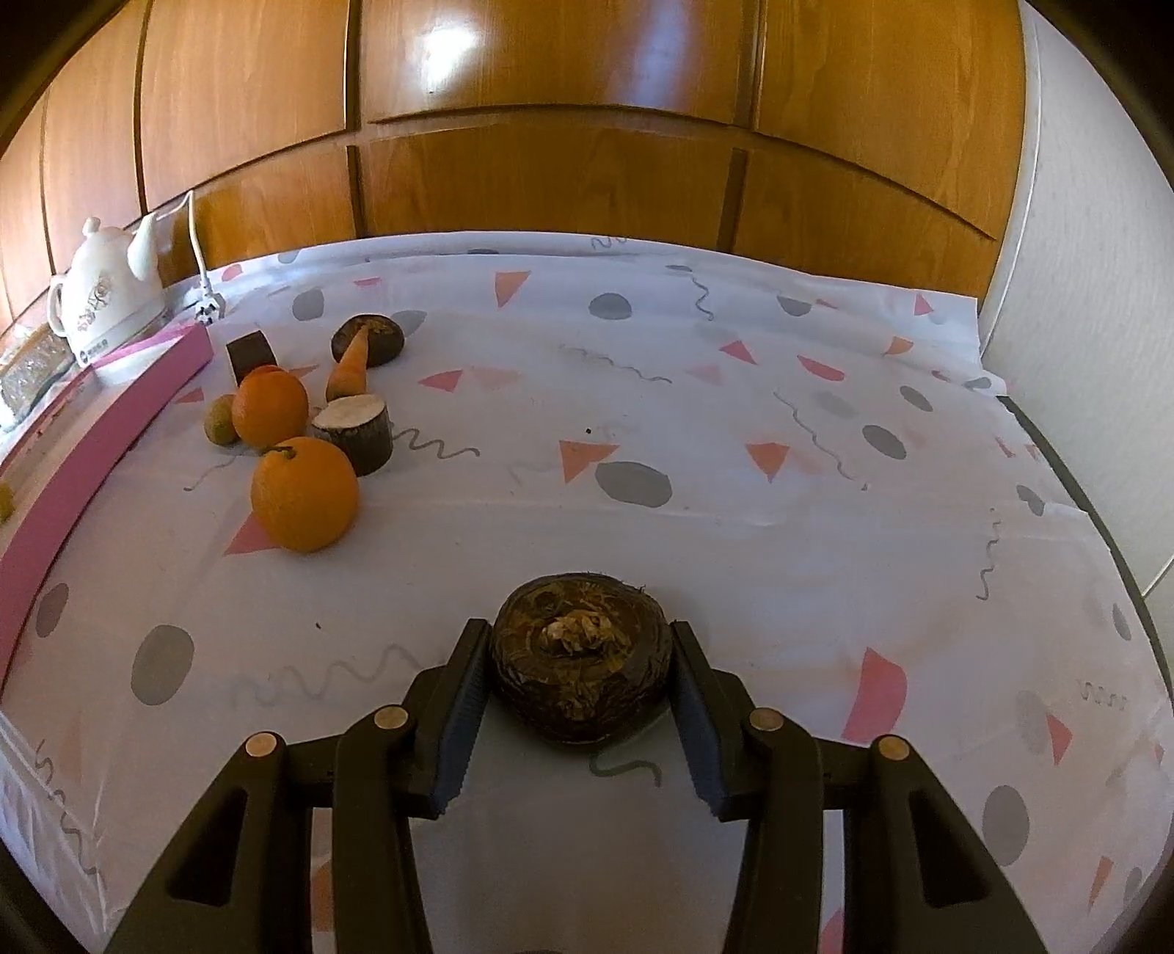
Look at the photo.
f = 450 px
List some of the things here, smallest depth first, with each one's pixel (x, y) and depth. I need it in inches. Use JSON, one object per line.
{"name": "orange fruit", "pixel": [304, 491], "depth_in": 5.0}
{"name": "orange fruit", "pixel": [270, 407], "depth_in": 6.4}
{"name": "small green fruit", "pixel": [219, 428], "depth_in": 6.6}
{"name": "small carrot", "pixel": [348, 379], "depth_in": 7.7}

